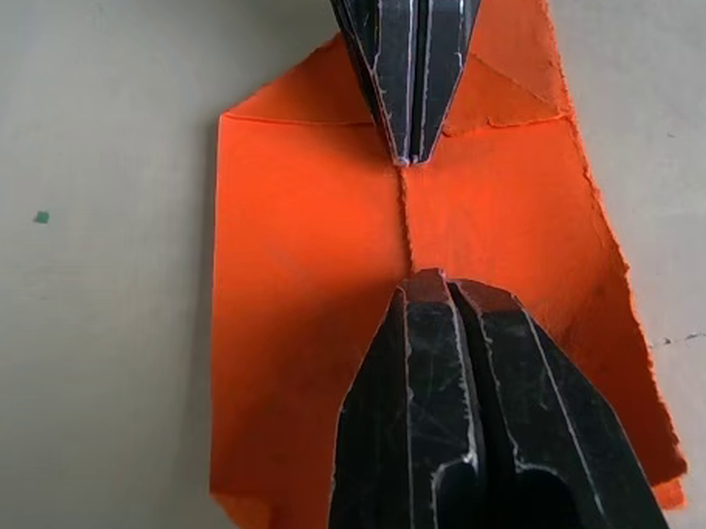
> In this image, is the surface at [50, 441] over 2in away from the camera?
A. No
B. Yes
B. Yes
> I want to know how far the surface at [589, 172] is from the camera.
A. 5in
B. 8in
A. 5in
> Report the depth value at the surface at [298, 378].
A. 6in
B. 4in
B. 4in
> Estimate how far from the lens the surface at [47, 31] is.
A. 2in
B. 10in
C. 5in
D. 3in
C. 5in
